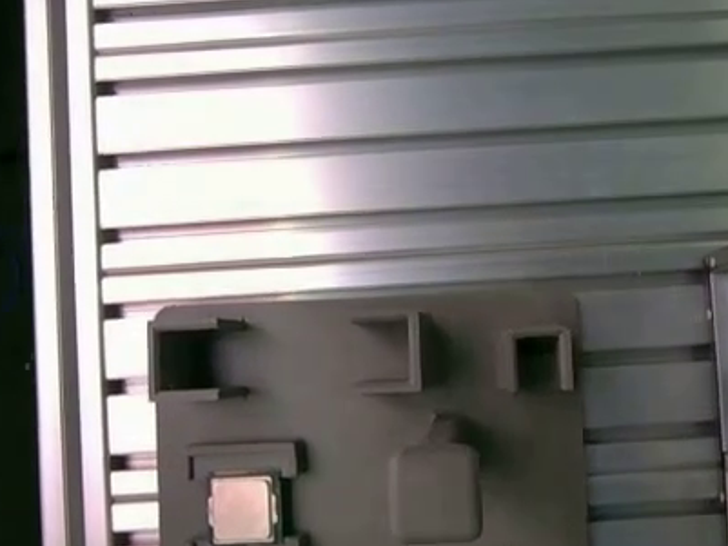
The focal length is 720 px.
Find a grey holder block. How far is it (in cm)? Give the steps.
Pixel: (536, 361)
Edges: (500, 360), (572, 360)
Apparent span = 572 - 500 = 72 px
True span ≈ 3.3 cm
Depth = focal length · true span / apparent span = 720 · 3.3 / 72 = 33.0 cm
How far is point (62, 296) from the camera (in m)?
0.380
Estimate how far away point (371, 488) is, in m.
0.366
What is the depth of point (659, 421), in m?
0.373
